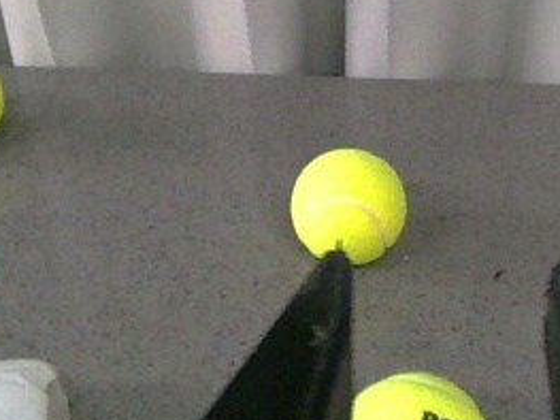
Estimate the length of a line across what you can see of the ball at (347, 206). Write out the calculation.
Physical size ≈ 6.6 cm
Endpoints: (290, 206), (405, 206)
Size in the image = 405 − 290 = 115 px
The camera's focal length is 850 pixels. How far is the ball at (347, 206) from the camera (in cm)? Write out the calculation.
Depth = focal length × physical size / size in the image = 850 × 6.6 / 115 = 48.8 cm
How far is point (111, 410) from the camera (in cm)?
41.5
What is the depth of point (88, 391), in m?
0.425
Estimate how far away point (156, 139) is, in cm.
62.3
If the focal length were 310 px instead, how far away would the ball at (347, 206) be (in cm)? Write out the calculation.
Depth = focal length × physical size / size in the image = 310 × 6.6 / 115 = 17.8 cm
